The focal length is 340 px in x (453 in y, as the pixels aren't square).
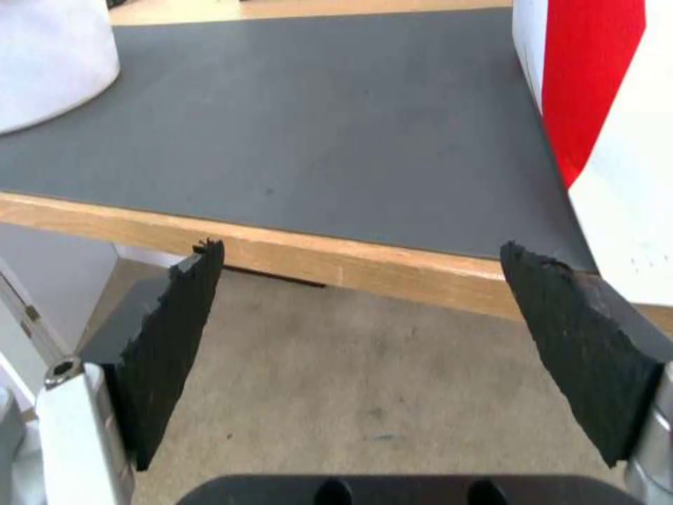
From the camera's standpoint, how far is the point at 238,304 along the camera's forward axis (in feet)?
4.13

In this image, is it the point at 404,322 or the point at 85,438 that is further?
the point at 404,322

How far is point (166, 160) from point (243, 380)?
2.779 ft

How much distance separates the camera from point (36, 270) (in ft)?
3.41

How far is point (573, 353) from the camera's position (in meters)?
0.09

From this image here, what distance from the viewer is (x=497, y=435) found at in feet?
2.92

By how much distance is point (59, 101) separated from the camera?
0.37 metres

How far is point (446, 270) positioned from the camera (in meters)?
0.20

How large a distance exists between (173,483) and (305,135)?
0.90 m

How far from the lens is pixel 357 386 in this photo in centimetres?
101.2

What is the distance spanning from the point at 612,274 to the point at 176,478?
1.03 metres

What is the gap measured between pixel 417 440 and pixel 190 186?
2.709ft

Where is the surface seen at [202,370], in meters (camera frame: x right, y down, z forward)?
(-0.438, 0.292, 1.097)

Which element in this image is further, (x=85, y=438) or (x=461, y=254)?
(x=461, y=254)

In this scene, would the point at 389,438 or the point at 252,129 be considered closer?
the point at 252,129

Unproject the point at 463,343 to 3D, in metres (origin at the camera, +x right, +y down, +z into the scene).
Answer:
(0.390, 0.218, 1.059)

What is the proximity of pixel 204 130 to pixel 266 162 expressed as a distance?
0.10 m

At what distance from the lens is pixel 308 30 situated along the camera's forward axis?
0.49m

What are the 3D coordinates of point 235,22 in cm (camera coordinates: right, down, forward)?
(-17.1, -28.4, 56.6)

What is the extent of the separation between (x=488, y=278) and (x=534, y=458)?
0.86 meters

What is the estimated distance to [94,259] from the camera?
1.27 m

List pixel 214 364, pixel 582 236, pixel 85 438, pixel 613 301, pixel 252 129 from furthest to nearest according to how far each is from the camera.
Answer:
pixel 214 364
pixel 252 129
pixel 582 236
pixel 613 301
pixel 85 438

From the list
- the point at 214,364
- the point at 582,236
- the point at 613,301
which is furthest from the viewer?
the point at 214,364
